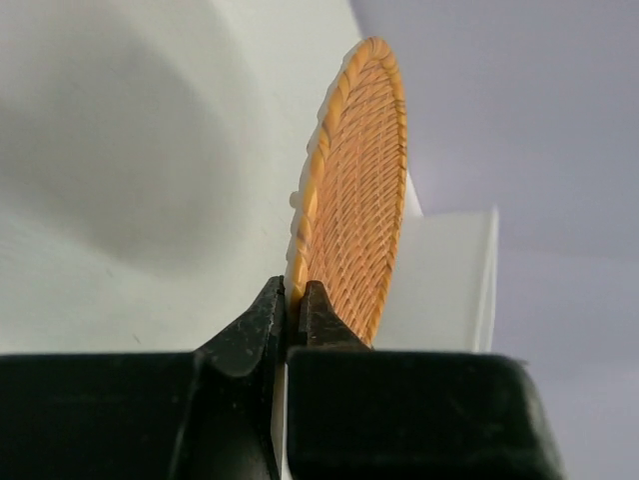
camera to the surface at x=296, y=174 distance pls
Use centimetres. Just the number.
=> 40.8
Tell me the distance from the viewpoint to the woven orange plate. Use centimetres. Just the number.
=> 18.4
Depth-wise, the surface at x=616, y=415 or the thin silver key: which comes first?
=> thin silver key not found
Is the surface at x=81, y=109 nearer to the point the photo was taken from than the surface at x=492, y=92? (yes/no)
=> yes
